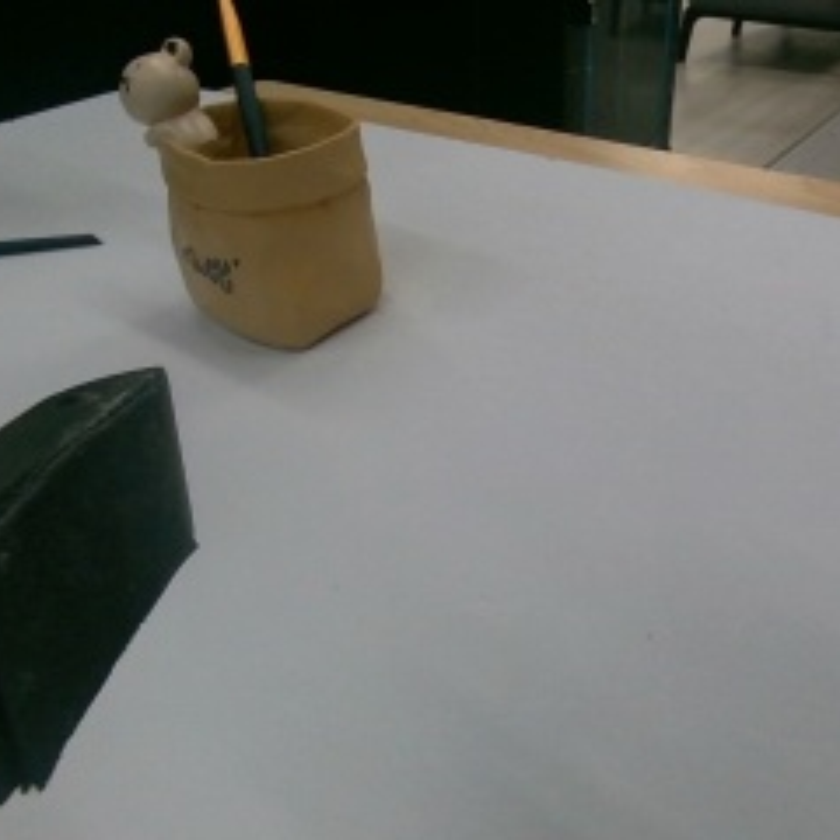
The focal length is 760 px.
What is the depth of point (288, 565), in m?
0.213
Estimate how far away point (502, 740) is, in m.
0.170
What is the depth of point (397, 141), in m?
0.496
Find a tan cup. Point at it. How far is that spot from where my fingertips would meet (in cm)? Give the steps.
Where the fingertips would meet: at (579, 463), depth ≈ 11.2 cm
Tan cup: at (271, 215), depth ≈ 26.5 cm
Forward = object depth - fingertip depth = 26.5 - 11.2 = 15.3 cm
Right of the fingertips ≈ -9.5 cm
Down from the fingertips ≈ -7.8 cm
Straight-line distance = sqrt(forward^2 + right^2 + down^2) = sqrt(15.3^2 + (-9.5)^2 + (-7.8)^2) = 19.6 cm
